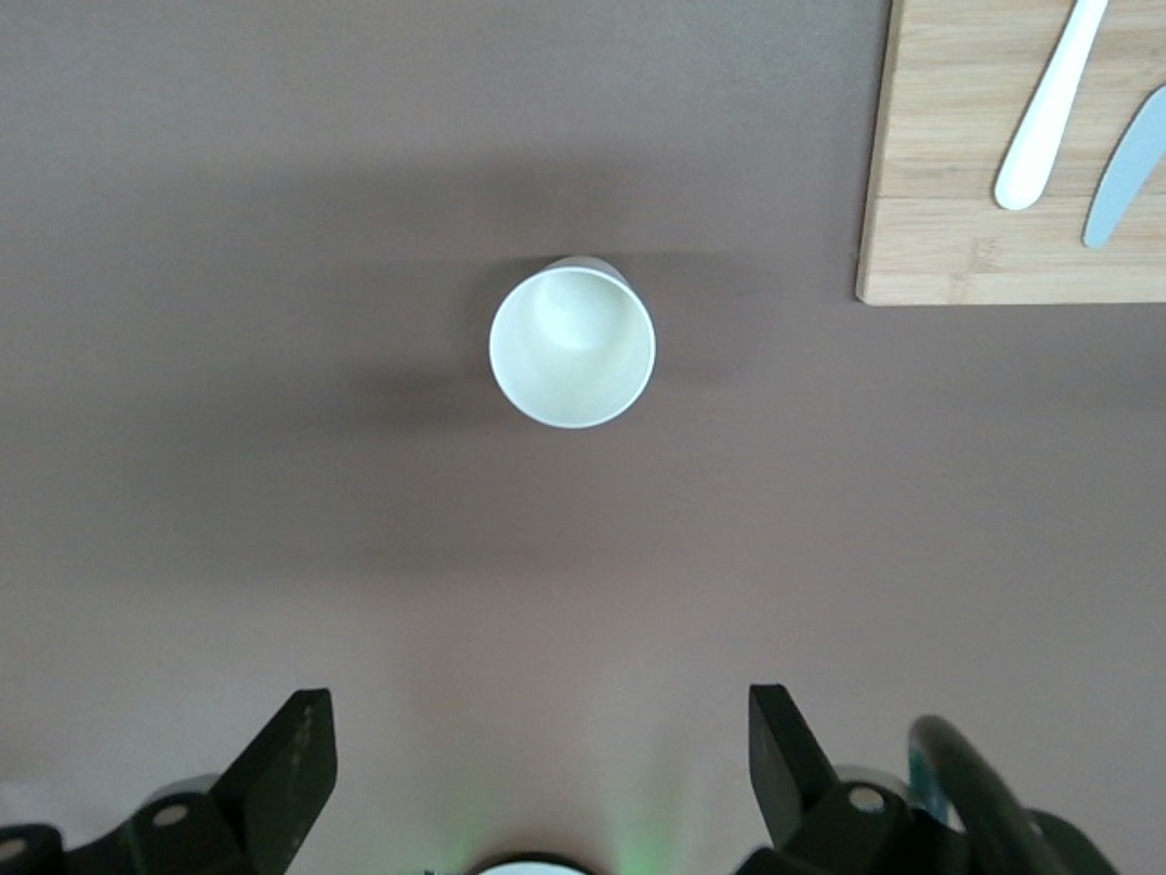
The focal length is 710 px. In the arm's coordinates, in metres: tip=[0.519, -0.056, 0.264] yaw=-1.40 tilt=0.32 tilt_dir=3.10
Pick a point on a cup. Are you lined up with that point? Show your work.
Cup: at (572, 338)
Spot straight below the gripper: (591, 374)
Error right in the image ≈ -0.013 m
Error up in the image ≈ 0.009 m
Image right, in the arm's axes = (cos(yaw), sin(yaw)) = (cos(-1.40), sin(-1.40)) = (0.170, -0.985)
Image up, in the arm's axes = (-sin(yaw), cos(yaw)) = (0.985, 0.170)
Move = error right × image right + error up × image up = -0.013 × (0.170, -0.985) + 0.009 × (0.985, 0.170) = (0.007, 0.014) m
Goal = tip + move = (0.519, -0.056) + (0.007, 0.014) = (0.526, -0.042) m
Length of the move = √(0.007² + 0.014²) = 0.016 m
Lined up (within 0.02 m)? 0.016 < 0.02, so yes
